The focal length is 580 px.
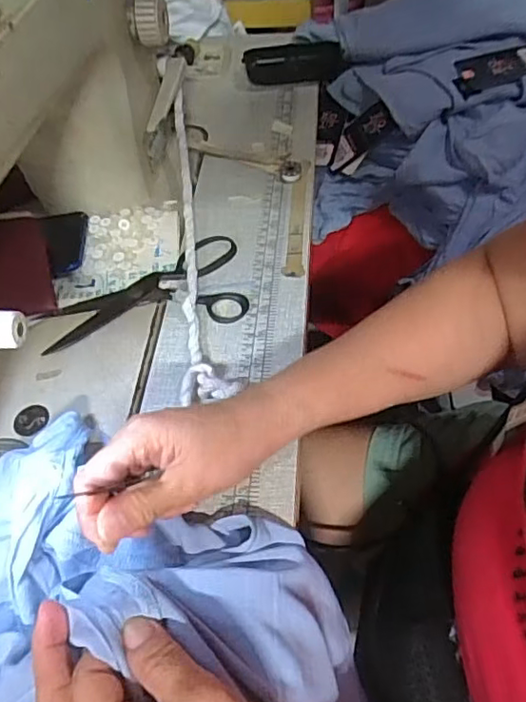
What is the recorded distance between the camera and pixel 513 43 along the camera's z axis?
0.669 meters

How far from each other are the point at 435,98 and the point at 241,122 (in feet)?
0.722

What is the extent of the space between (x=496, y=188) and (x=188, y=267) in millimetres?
343

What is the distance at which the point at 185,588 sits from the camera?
31.2cm

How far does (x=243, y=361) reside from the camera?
1.406 ft

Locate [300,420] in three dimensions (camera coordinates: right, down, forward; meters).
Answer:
(0.021, 0.040, 0.334)

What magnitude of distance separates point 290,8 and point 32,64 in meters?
0.576

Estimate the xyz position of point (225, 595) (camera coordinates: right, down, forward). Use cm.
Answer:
(-2.0, 12.9, 31.1)

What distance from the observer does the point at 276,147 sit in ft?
1.931

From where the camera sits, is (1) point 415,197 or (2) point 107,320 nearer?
(2) point 107,320

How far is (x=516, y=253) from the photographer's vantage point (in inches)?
14.45

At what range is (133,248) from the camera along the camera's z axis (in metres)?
0.509

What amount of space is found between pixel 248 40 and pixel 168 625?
28.77 inches

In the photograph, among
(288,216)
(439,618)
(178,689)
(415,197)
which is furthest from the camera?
(415,197)

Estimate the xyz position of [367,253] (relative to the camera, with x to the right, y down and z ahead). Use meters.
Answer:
(0.127, -0.118, 0.699)

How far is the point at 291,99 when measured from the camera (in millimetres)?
646

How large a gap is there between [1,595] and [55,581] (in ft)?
0.101

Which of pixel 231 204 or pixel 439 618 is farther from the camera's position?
pixel 231 204

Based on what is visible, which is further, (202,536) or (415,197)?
(415,197)

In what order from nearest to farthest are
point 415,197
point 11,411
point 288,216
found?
1. point 11,411
2. point 288,216
3. point 415,197

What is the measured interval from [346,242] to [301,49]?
0.233 metres

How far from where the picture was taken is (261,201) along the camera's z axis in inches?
21.29

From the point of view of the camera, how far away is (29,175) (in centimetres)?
49.9
